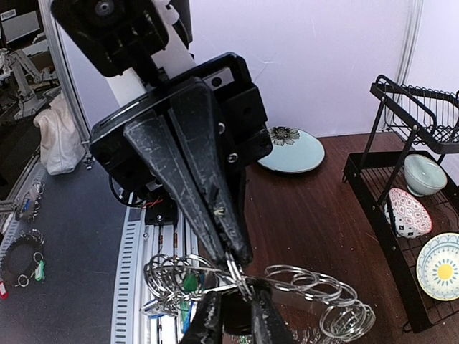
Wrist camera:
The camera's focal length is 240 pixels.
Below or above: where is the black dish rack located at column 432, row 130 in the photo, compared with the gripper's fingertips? above
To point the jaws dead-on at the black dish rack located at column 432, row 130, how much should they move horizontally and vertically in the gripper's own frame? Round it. right by 28 cm; up by 4 cm
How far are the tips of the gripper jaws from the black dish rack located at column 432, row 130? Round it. 34 cm
